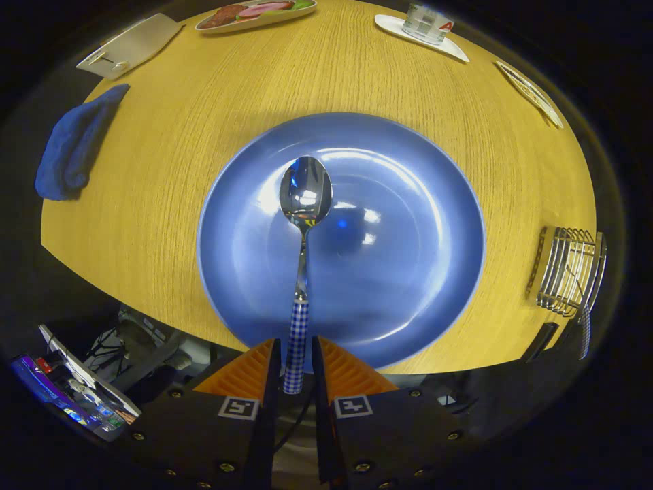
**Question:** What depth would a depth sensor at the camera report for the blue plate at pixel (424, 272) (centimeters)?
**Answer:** 16.3 centimetres

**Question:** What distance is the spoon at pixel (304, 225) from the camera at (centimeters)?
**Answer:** 14.8 centimetres

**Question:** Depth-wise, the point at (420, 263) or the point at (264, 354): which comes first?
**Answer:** the point at (264, 354)

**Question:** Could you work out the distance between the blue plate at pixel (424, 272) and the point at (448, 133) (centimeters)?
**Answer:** 14.6 centimetres

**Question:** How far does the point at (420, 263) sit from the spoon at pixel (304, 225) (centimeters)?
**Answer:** 9.5 centimetres

